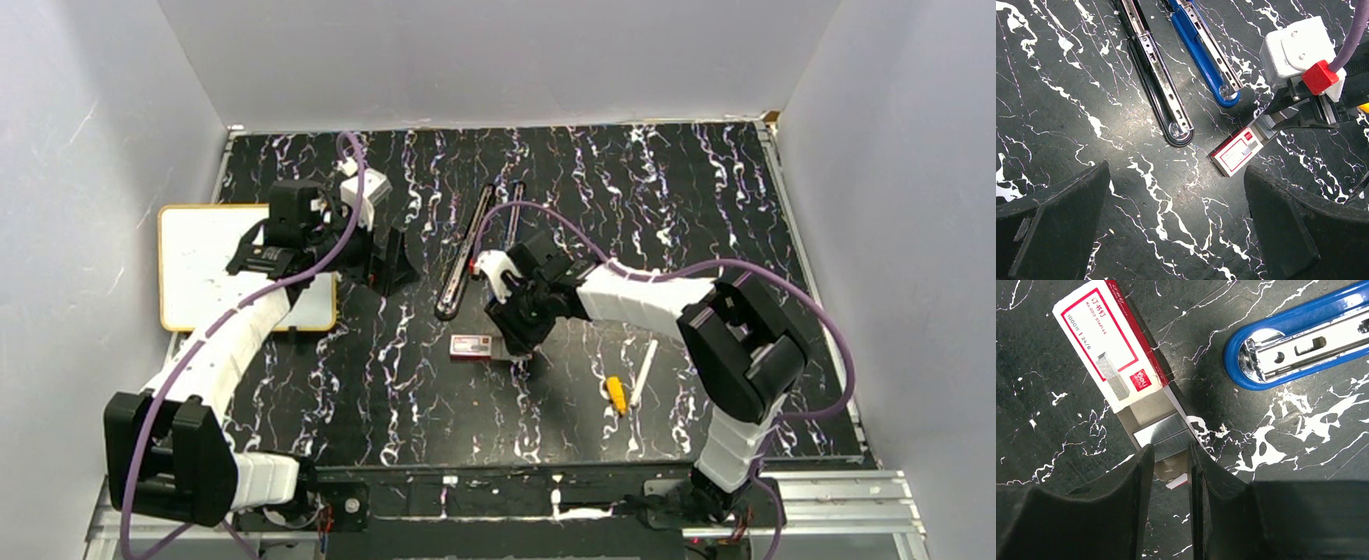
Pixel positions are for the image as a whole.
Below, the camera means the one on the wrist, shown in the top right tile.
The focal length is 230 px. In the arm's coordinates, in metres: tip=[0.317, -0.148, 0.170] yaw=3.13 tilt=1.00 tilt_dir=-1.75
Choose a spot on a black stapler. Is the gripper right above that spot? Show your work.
Black stapler: pixel (1156, 82)
Going straight down, the gripper lands at: (1146, 168)
Gap right in the image ≈ 0.008 m
Gap up in the image ≈ 0.108 m
Image right, in the arm's axes = (cos(yaw), sin(yaw)) = (cos(3.13), sin(3.13)) = (-1.000, 0.012)
Image up, in the arm's axes = (-sin(yaw), cos(yaw)) = (-0.012, -1.000)
Move = gap right * image right + gap up * image up = 0.008 * (-1.000, 0.012) + 0.108 * (-0.012, -1.000) = (-0.009, -0.108) m
Goal = tip + move = (0.317, -0.148) + (-0.009, -0.108) = (0.308, -0.256) m
Distance to move = sqrt((-0.009)^2 + (-0.108)^2) = 0.108 m
Lined up (within 0.02 m)? 0.108 >= 0.02, so no
